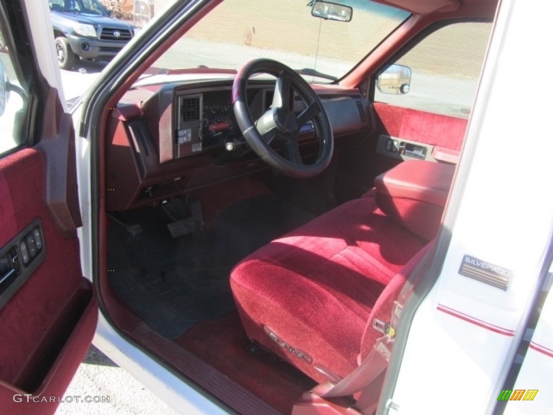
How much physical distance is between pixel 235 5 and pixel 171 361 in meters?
1.71

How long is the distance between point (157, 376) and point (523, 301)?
1.33 meters

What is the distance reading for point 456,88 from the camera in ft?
9.09

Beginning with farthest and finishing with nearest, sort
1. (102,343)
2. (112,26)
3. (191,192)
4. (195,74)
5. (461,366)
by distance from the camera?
(112,26) > (191,192) > (195,74) > (102,343) > (461,366)

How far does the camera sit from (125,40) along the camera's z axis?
837 centimetres

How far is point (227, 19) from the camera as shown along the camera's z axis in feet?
7.59

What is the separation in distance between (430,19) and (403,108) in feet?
1.89

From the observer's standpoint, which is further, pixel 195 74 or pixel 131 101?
pixel 195 74

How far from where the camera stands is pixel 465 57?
2555 millimetres

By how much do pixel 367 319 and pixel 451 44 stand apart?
1871 millimetres

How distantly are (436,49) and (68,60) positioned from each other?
5842mm

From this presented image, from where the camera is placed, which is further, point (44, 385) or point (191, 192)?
point (191, 192)

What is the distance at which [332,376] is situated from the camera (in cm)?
146

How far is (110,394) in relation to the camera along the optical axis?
195 cm

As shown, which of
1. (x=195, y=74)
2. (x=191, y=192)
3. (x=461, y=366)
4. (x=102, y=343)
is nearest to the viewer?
(x=461, y=366)

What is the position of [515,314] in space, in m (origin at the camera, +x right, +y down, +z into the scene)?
(0.45, 0.20, 0.84)

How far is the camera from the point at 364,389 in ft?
4.27

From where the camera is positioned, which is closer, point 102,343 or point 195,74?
point 102,343

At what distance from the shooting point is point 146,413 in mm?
1893

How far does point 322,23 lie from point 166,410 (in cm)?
222

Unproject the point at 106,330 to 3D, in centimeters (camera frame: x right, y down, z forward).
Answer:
(-70, 51, 186)

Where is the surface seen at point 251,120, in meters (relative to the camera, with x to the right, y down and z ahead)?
(-0.10, -0.34, 1.77)

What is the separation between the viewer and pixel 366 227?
2158 millimetres
